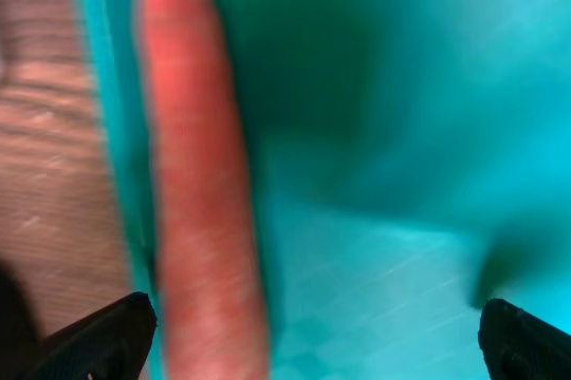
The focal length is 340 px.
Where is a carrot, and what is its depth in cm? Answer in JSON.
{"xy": [209, 283], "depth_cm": 8.7}
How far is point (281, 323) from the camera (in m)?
0.117
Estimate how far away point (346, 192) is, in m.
0.094
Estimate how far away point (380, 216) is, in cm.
9.5
